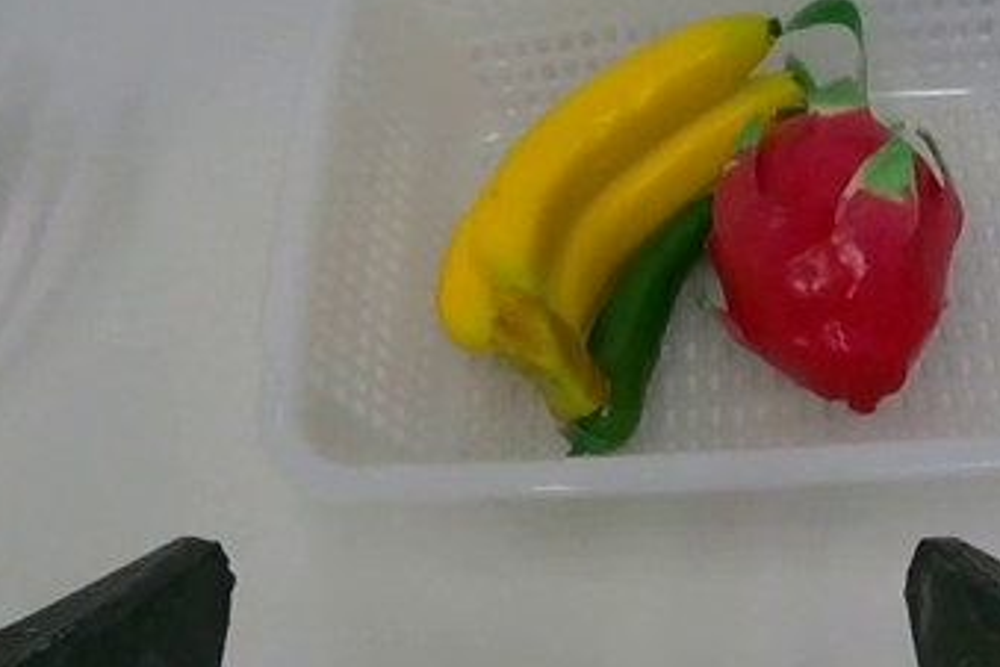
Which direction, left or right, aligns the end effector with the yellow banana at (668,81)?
right

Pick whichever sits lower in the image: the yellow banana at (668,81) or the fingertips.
the fingertips

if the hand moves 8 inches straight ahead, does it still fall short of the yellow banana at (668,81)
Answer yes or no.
yes

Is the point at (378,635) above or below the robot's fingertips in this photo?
below

